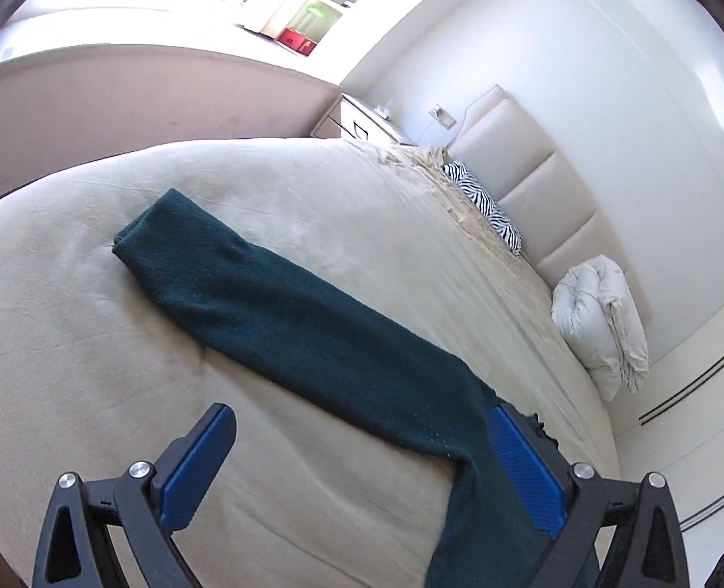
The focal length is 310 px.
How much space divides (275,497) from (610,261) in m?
1.842

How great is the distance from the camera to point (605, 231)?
145.1 cm

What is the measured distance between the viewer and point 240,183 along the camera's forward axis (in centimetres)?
30.3

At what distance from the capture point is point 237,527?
0.395ft

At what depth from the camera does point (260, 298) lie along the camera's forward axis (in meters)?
0.226

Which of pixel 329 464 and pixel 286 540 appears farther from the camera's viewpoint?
pixel 329 464

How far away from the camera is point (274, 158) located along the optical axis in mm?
383

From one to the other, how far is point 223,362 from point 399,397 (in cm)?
15.6

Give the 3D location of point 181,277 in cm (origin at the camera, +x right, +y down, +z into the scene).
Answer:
(-12.7, -1.4, 19.1)

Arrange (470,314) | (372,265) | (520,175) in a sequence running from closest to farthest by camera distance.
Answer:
1. (372,265)
2. (470,314)
3. (520,175)

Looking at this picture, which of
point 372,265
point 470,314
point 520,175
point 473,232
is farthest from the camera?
point 520,175

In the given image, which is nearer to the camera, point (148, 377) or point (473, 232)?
point (148, 377)

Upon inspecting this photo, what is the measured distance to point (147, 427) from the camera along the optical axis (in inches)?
4.94

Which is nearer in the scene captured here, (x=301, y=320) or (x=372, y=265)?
(x=301, y=320)

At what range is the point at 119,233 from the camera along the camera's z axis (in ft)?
0.570

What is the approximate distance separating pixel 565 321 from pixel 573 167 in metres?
1.115

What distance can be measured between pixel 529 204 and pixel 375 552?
190.6cm

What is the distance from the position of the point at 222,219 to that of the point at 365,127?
5.543 feet

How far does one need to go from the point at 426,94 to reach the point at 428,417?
2253 mm

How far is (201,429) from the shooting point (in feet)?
0.276

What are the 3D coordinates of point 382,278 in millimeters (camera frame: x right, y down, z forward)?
(25, -20, 377)

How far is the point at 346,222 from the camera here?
0.405 metres

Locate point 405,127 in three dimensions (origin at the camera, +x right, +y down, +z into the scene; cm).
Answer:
(31.4, -120.0, 196.7)
